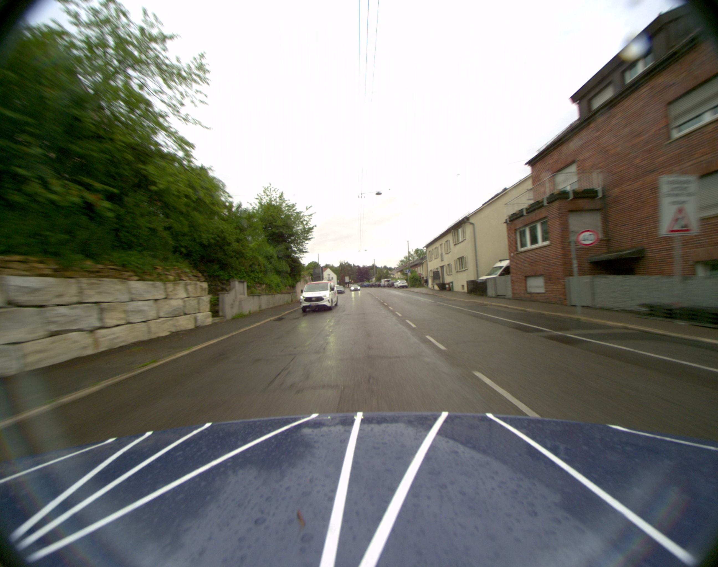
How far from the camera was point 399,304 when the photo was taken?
1737 centimetres

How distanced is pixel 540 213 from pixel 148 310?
16802mm

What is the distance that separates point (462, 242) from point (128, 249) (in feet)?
75.1

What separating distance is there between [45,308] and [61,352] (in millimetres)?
1073

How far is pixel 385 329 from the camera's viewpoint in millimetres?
9147

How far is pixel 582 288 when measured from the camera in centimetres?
1022

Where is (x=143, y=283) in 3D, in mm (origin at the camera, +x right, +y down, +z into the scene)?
(-7493, -81, 8688)

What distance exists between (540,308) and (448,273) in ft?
63.8

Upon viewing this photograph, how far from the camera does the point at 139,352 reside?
728 cm

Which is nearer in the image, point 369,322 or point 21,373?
point 21,373

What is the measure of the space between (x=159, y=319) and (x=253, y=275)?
7.91m

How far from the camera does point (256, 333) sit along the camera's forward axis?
32.9 feet

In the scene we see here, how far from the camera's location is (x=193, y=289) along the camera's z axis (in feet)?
35.2

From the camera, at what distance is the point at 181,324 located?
9725 millimetres

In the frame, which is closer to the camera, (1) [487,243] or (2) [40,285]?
(2) [40,285]

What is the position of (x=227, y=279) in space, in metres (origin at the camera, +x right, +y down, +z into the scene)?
(-8.09, -0.40, 15.30)

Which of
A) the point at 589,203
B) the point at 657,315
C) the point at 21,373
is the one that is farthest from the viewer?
the point at 589,203

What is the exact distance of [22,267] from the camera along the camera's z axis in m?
5.88

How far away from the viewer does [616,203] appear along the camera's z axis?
10.6 metres

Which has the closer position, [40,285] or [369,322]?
[40,285]

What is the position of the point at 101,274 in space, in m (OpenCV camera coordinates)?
(-7.74, -0.36, 7.54)

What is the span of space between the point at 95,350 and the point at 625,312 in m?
16.0

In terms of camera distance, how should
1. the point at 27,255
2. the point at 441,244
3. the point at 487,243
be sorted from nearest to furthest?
the point at 27,255 → the point at 487,243 → the point at 441,244
